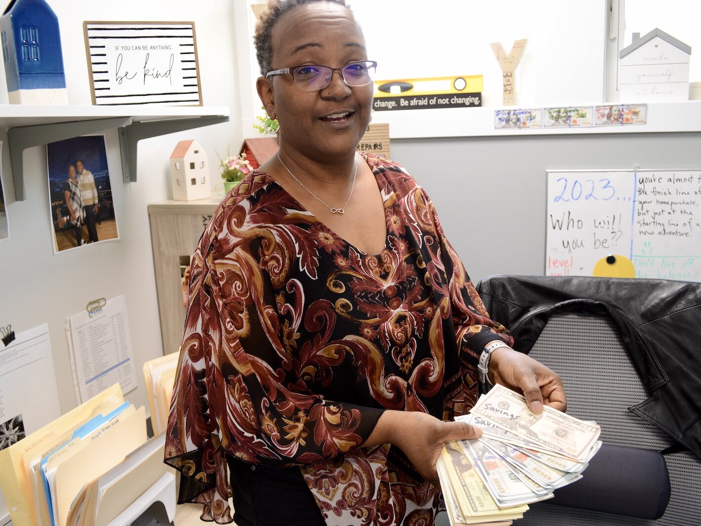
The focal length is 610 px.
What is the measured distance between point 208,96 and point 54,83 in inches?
42.9

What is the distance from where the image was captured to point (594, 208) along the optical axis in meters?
2.36

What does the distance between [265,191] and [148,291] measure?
1.27 m

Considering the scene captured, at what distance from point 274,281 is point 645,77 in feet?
6.15

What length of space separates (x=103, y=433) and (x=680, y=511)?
1.27 metres

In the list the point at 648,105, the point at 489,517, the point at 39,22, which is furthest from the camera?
the point at 648,105

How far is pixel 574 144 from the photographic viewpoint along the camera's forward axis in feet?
7.66

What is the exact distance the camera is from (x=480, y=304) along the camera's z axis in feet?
4.06

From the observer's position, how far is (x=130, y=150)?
6.42 ft

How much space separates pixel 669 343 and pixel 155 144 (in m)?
1.69

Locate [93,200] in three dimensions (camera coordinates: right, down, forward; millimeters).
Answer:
(-768, -188, 1833)

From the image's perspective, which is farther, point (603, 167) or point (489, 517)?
point (603, 167)

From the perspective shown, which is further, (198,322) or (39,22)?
(39,22)

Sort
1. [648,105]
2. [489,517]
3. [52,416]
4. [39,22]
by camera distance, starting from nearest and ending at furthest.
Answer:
1. [489,517]
2. [39,22]
3. [52,416]
4. [648,105]

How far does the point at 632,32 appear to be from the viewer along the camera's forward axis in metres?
2.32

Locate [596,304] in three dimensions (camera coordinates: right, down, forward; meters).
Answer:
(0.54, 0.09, 1.35)

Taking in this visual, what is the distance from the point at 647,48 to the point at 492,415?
5.83 ft

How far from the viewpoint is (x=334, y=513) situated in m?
0.98

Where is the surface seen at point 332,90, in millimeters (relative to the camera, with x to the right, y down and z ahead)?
(-29, -278, 987)

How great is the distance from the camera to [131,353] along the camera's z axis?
6.71 feet

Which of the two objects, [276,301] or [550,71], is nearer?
[276,301]

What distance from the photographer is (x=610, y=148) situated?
2298 millimetres

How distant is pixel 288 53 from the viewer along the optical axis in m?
1.01
